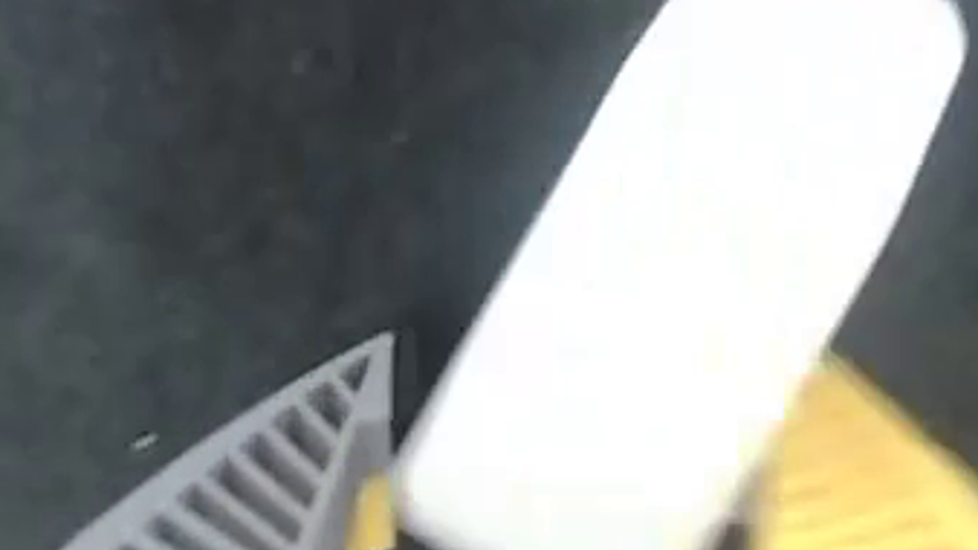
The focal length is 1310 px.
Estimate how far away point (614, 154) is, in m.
0.099
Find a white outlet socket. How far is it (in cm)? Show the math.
Location: (698, 261)
Opposite edges: (571, 157), (842, 313)
Span in pixels = sqrt((842 - 571)^2 + (313 - 157)^2) = 313 px
Real span: about 2.3 cm
Distance from the camera = focal length * real span / span in pixels = 1310 * 2.3 / 313 = 9.6 cm
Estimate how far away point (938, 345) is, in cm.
12.1
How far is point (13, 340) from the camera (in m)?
0.122
